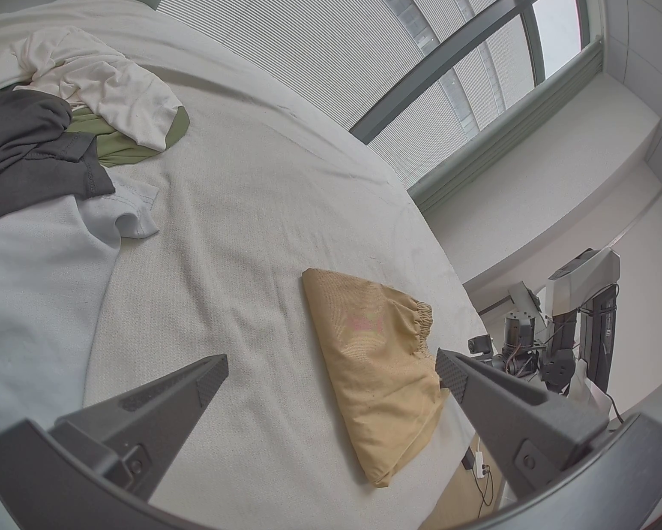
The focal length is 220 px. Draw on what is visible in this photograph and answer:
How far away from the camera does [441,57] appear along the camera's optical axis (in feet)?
2.991

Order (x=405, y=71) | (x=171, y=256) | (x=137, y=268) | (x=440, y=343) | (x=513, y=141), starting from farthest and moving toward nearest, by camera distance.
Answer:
1. (x=513, y=141)
2. (x=405, y=71)
3. (x=440, y=343)
4. (x=171, y=256)
5. (x=137, y=268)

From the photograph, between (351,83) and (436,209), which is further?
(436,209)

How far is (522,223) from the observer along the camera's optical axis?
4.862ft

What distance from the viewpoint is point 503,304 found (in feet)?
6.318

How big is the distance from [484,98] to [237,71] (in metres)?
1.705

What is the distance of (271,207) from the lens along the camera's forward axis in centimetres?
31.4

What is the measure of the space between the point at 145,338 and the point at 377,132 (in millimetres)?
1522

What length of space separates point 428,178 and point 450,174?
192mm

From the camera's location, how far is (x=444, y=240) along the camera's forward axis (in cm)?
192.6

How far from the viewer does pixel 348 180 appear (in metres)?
0.622

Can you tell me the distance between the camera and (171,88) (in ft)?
0.874

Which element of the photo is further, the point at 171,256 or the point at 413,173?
the point at 413,173

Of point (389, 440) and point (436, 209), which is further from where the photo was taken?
point (436, 209)

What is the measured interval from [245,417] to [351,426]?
0.356 feet

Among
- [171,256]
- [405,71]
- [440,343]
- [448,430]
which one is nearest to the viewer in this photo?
[171,256]

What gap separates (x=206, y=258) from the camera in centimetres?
20.6

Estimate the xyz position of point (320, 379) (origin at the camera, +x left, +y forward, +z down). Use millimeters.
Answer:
(11, 229, 125)

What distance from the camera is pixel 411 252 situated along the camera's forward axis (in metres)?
0.677

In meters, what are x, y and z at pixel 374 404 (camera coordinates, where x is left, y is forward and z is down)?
(-0.046, 0.215, 0.149)

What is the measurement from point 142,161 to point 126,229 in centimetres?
11.1

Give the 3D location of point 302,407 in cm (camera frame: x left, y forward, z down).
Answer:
(2.7, 19.6, 13.9)

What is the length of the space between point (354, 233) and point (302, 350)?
285mm
